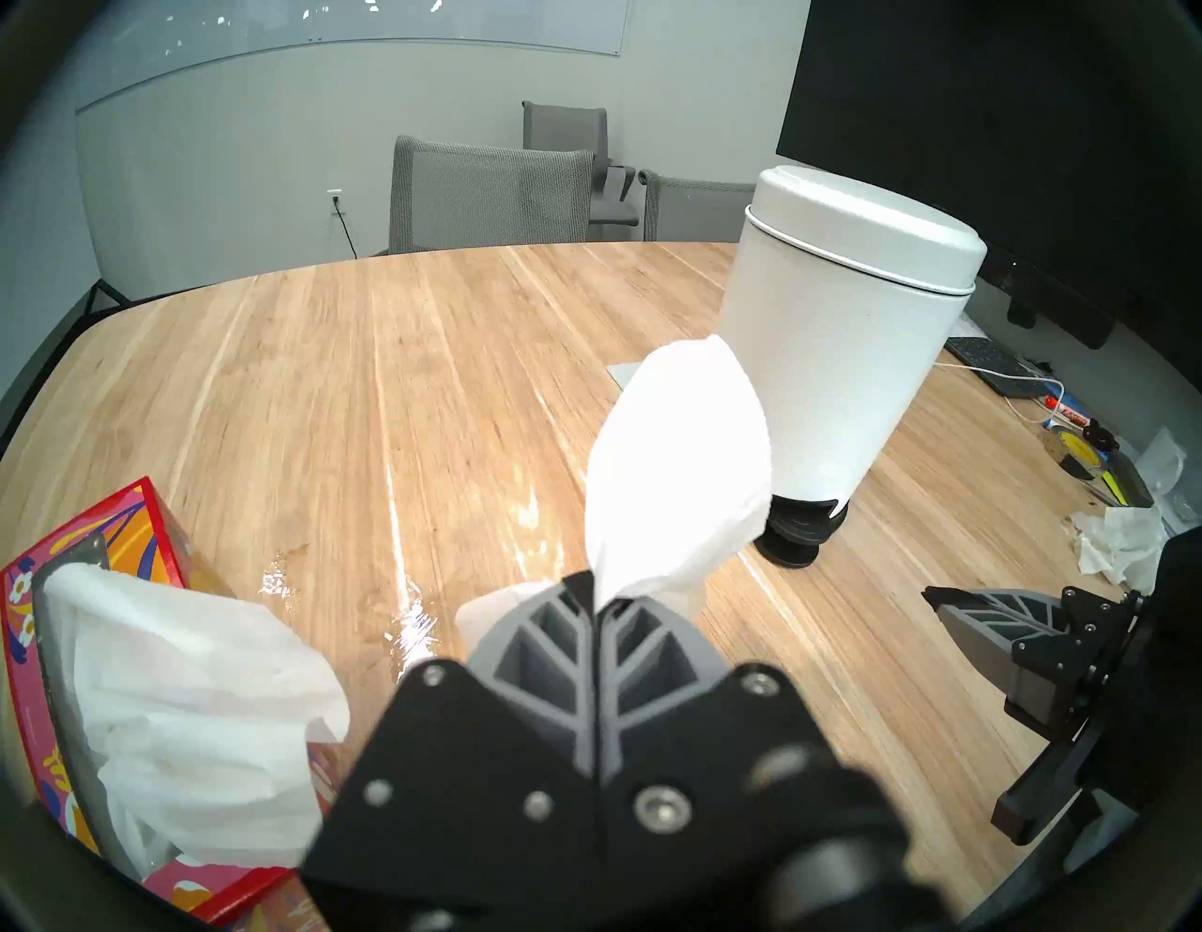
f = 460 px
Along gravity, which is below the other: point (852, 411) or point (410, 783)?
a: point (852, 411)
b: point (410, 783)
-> a
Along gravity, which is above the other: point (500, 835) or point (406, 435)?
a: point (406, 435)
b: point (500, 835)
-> b
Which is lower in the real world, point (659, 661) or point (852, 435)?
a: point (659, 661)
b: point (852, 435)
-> b
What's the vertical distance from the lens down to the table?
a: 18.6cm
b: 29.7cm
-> b
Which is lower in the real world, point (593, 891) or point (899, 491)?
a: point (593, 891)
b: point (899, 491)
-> b
